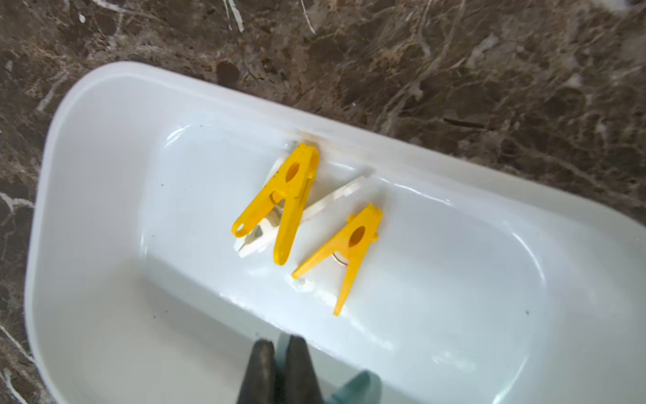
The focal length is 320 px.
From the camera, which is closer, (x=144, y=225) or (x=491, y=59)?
(x=491, y=59)

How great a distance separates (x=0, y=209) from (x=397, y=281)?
0.31 meters

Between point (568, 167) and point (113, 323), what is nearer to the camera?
point (568, 167)

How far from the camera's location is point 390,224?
6.46 inches

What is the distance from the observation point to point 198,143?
18.0cm

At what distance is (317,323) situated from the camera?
0.18 metres

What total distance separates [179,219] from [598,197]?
0.21 m

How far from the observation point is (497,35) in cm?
14.7

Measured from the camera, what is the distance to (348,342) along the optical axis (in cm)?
17.9

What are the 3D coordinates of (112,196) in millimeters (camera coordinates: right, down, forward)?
(-121, -3, 167)

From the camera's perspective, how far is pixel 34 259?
13.9cm

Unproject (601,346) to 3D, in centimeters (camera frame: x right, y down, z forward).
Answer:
(9.5, 4.6, 12.8)

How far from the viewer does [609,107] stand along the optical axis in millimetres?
144

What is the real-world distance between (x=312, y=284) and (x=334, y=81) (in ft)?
0.34

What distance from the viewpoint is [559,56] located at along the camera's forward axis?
14.5 centimetres

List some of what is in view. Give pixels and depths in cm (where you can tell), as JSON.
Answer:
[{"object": "teal clothespin", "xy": [357, 398]}, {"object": "storage box", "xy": [84, 190], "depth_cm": 14.9}]

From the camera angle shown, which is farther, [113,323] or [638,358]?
[113,323]

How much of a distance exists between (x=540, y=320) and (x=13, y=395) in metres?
0.40
